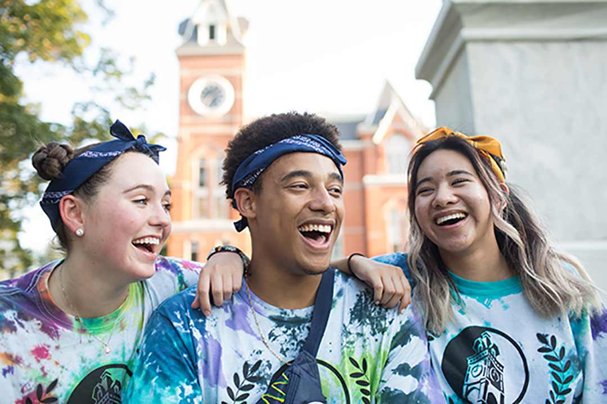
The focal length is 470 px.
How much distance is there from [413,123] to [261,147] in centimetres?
2568

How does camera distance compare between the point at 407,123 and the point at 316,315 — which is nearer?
the point at 316,315

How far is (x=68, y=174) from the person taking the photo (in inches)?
86.6

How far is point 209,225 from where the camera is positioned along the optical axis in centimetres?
2403

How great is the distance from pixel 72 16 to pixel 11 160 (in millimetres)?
3015

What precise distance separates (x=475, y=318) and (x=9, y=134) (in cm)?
771

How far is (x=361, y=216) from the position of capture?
87.5 feet

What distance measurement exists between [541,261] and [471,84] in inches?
44.4

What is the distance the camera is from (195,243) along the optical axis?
24.2m

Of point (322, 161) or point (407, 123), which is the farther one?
point (407, 123)

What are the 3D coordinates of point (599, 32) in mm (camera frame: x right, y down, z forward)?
(1798, -1031, 2846)

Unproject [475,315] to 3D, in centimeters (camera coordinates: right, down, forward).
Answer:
(81, 54, 221)

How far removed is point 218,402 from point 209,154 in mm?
23813

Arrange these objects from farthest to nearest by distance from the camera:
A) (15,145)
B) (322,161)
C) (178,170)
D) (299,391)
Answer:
(178,170)
(15,145)
(322,161)
(299,391)

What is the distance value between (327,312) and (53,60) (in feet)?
27.6

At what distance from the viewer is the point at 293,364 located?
6.15 feet

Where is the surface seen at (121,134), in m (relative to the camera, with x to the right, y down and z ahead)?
(-0.91, -0.34, 2.34)

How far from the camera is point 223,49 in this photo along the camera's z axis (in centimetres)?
2536

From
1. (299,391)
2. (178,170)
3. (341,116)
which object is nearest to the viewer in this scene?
(299,391)

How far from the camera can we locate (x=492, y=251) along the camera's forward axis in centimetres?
241

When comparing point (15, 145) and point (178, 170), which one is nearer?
point (15, 145)

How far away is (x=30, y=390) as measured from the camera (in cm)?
195

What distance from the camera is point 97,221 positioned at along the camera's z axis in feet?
6.94
